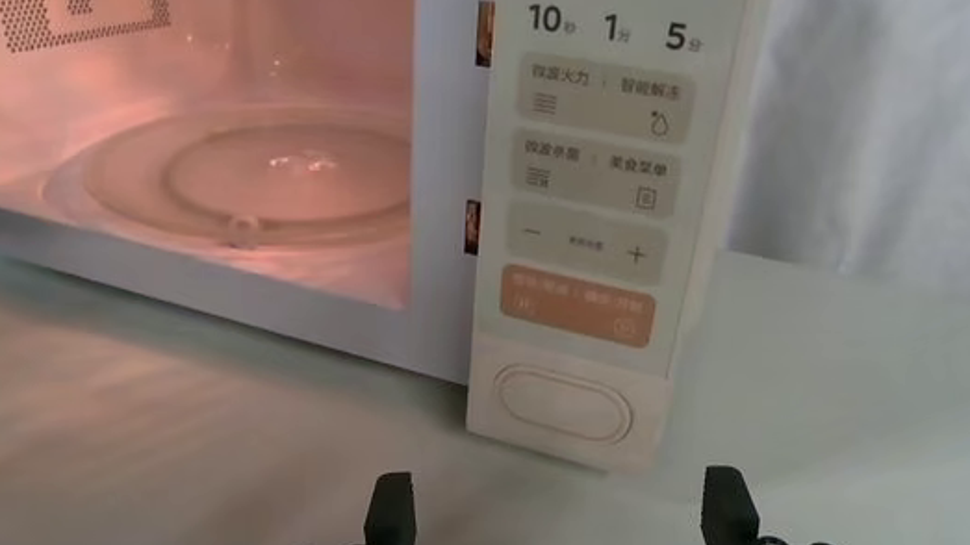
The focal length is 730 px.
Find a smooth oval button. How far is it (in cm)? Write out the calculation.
Location: (572, 406)
Edges: (495, 387), (630, 421)
Span in the image = √((630 - 495)² + (421 - 387)²) = 139 px
Actual span ≈ 5.6 cm
Depth = focal length · actual span / span in the image = 730 · 5.6 / 139 = 29.4 cm
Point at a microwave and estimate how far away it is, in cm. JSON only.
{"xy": [221, 17], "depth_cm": 56.2}
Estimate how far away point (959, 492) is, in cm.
32.9
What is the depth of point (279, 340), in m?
0.38
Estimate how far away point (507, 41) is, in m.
0.24
